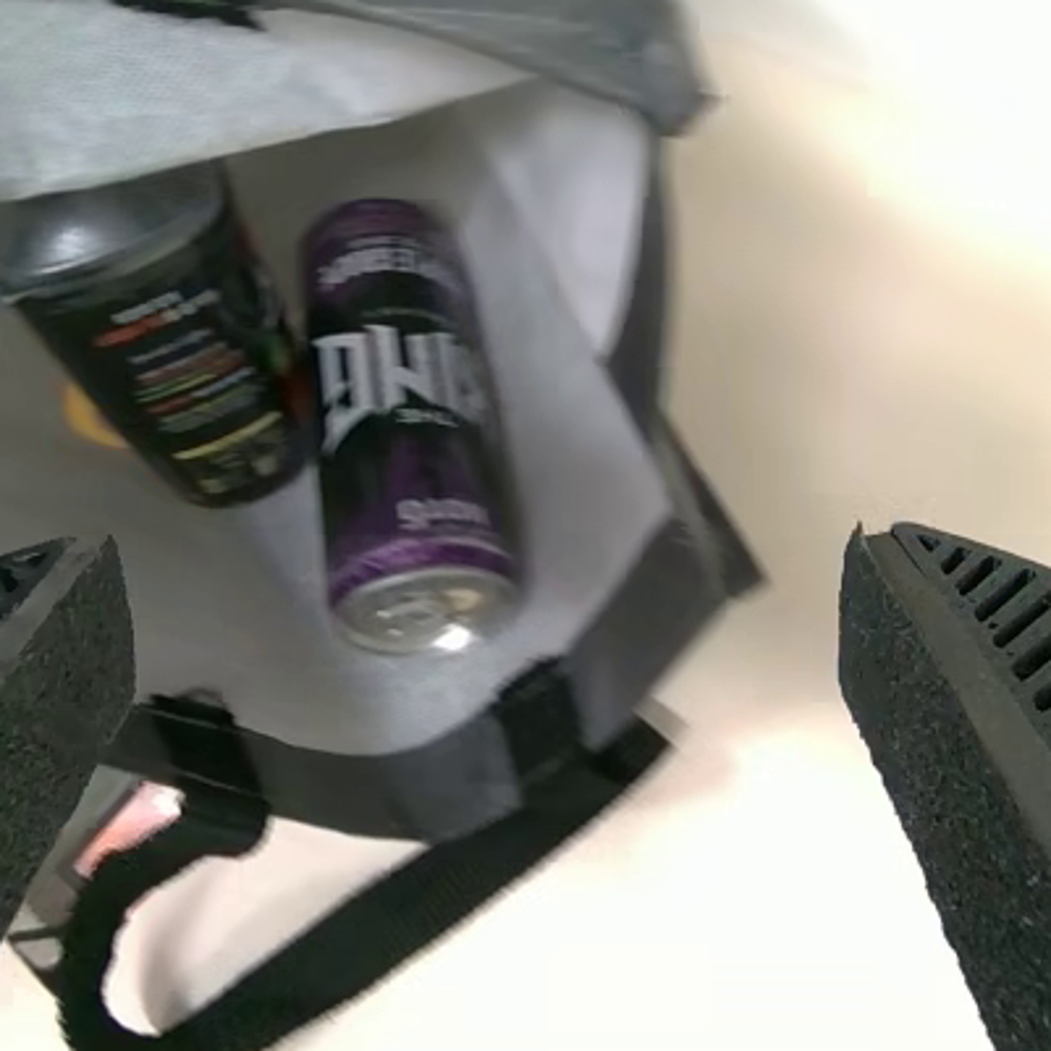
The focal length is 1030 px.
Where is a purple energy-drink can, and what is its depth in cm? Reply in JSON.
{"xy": [420, 570], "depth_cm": 28.1}
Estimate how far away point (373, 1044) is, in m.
0.28
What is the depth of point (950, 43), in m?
0.38
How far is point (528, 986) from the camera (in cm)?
28.4
